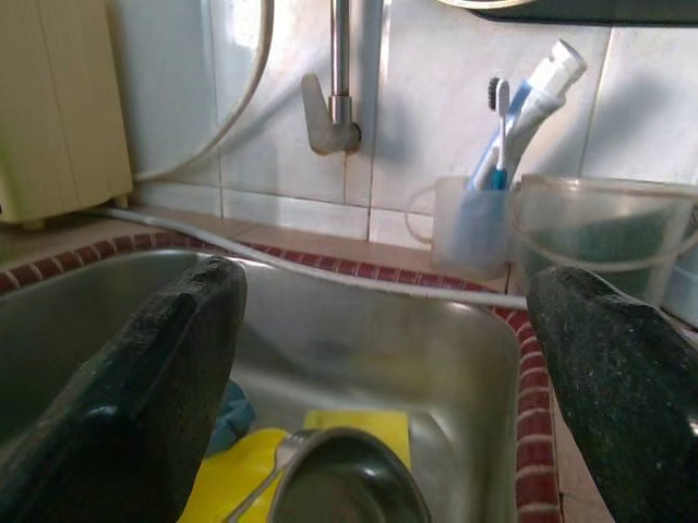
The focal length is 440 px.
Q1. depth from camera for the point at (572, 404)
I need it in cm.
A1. ~8.2 cm

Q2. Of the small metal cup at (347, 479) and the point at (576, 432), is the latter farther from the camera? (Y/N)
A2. N

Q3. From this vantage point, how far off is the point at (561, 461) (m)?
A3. ~0.193 m

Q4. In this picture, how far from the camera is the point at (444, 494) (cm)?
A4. ~33.9 cm

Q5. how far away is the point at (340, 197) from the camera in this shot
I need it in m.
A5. ~0.476 m

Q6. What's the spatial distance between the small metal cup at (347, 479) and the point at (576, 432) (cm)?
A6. ~22.9 cm

